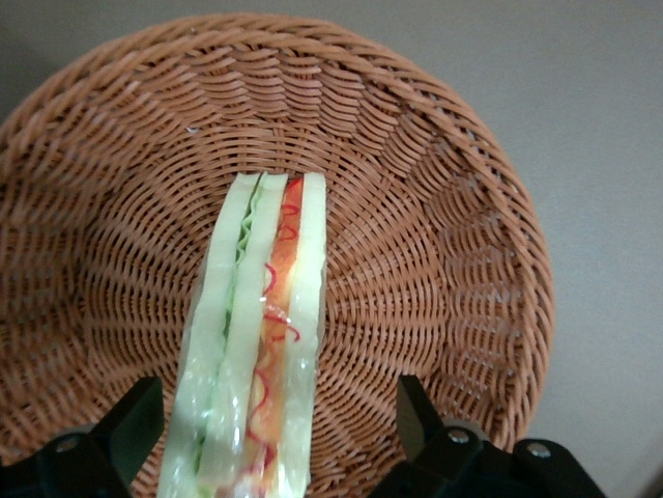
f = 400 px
the camera and the spot at pixel 267,110 more than 5.9 in apart?
Yes.

What's the distance to the sandwich at 259,342 from the camera position? (Unit: inches) Digits only.
5.8

How distant is the spot at pixel 326,409 from the sandwich at 259,342? (Unit: inches) Digits only.
4.7

Tell me the distance from the viewpoint to the spot at pixel 132,397. (Unit: inches) Digits only.
5.1

So how far away from us is the spot at pixel 88,149 in this picture? (Unit: inches) Digits only.
7.7

So how far away from us is the spot at pixel 326,409 in this picture? (Unit: inches) Digits only.
9.7

